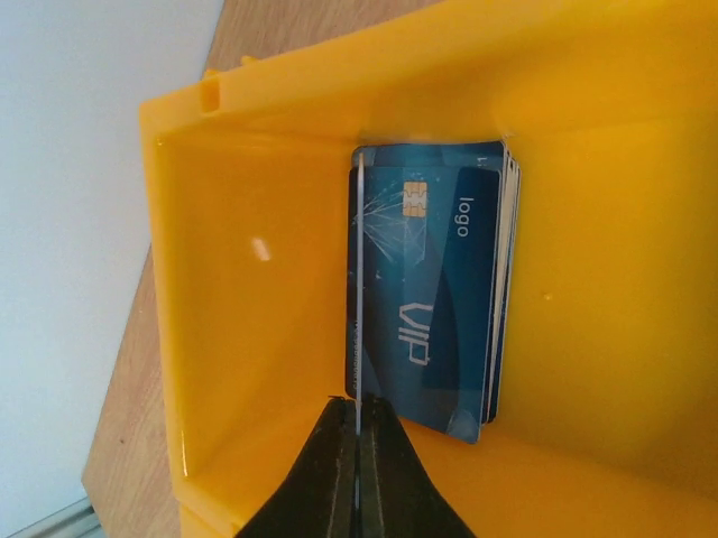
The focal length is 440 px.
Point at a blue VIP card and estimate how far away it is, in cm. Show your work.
Location: (430, 210)
Edges: (432, 427), (433, 146)
Apparent span = sqrt((433 - 432)^2 + (427 - 146)^2) = 281 px
True span ≈ 9.0 cm
Depth = focal length * true span / apparent span = 440 * 9.0 / 281 = 14.1 cm
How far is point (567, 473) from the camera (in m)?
0.128
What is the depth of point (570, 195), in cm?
12.4
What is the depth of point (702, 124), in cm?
10.4
